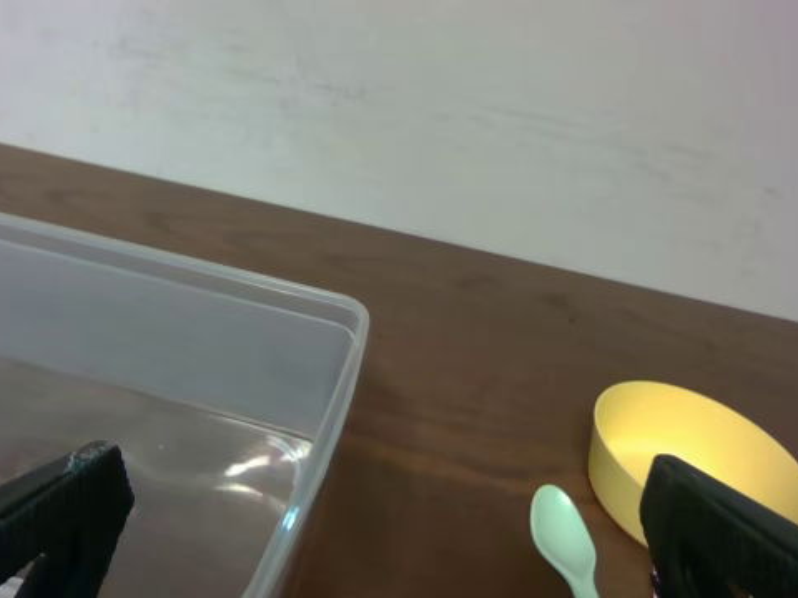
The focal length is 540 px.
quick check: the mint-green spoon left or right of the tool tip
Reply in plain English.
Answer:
My answer: right.
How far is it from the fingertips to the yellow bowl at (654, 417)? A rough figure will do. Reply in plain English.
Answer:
Approximately 13 inches.
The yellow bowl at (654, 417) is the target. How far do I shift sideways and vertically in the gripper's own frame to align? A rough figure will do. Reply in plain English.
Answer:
Shift 7 inches right and 6 inches down.
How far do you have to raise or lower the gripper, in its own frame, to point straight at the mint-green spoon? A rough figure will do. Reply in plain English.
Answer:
7 inches down.
